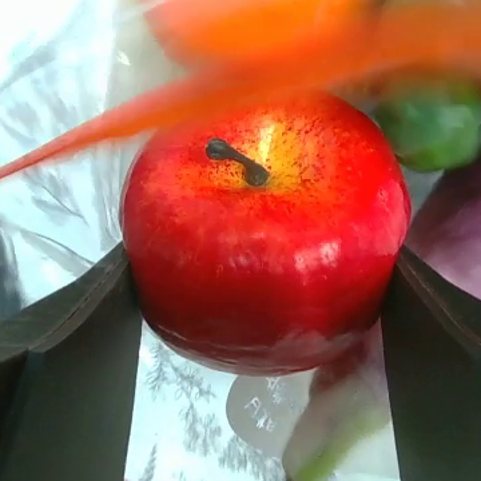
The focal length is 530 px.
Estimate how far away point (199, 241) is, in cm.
10.6
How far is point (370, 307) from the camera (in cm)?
11.8
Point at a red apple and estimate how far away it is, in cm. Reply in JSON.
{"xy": [266, 213], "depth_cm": 10.8}
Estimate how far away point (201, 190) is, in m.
0.112
